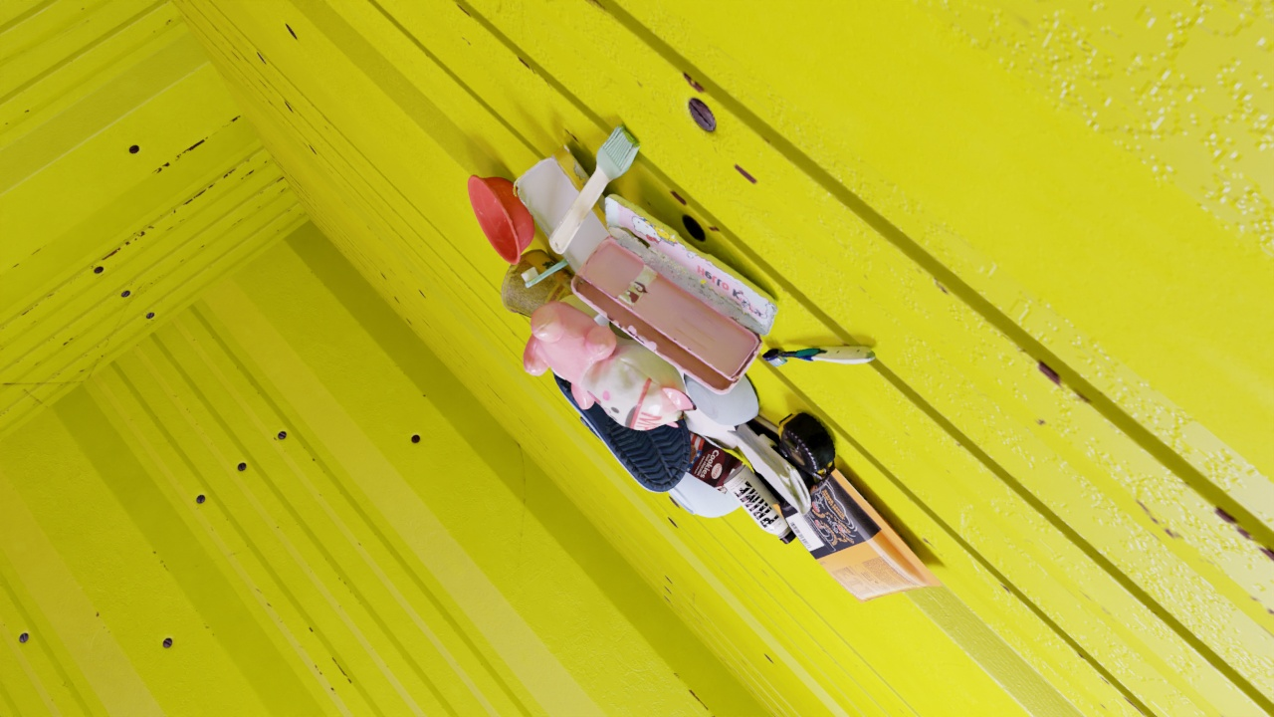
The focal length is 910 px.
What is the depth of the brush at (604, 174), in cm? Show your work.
Opposite edges: (632, 134), (549, 244)
Physical size across the line of sight ~ 13.9 cm
Size in pixels = sqrt((632 - 549)**2 + (244 - 134)**2) = 138 px
Depth = focal length * physical size / size in pixels = 910 * 13.9 / 138 = 91.7 cm
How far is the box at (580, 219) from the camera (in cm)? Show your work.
Opposite edges: (622, 128), (525, 286)
Physical size across the line of sight ~ 20.2 cm
Size in pixels = sqrt((622 - 525)**2 + (286 - 128)**2) = 185 px
Depth = focal length * physical size / size in pixels = 910 * 20.2 / 185 = 99.4 cm
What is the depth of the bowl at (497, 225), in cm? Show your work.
Opposite edges: (470, 176), (519, 261)
Physical size across the line of sight ~ 13.1 cm
Size in pixels = sqrt((519 - 470)**2 + (261 - 176)**2) = 98 px
Depth = focal length * physical size / size in pixels = 910 * 13.1 / 98 = 121.6 cm
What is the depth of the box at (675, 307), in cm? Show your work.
Opposite edges: (584, 261), (745, 372)
Physical size across the line of sight ~ 19.0 cm
Size in pixels = sqrt((745 - 584)**2 + (372 - 261)**2) = 196 px
Depth = focal length * physical size / size in pixels = 910 * 19.0 / 196 = 88.2 cm
